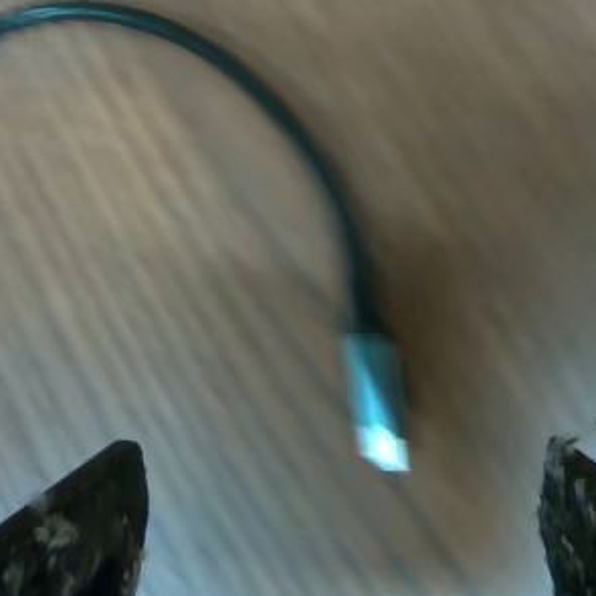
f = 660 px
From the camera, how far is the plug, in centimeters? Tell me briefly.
Looks like 14 centimeters.
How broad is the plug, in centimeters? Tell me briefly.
Around 1 centimeter, I'd say.
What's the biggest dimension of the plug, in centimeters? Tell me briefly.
My estimate is 3 centimeters.
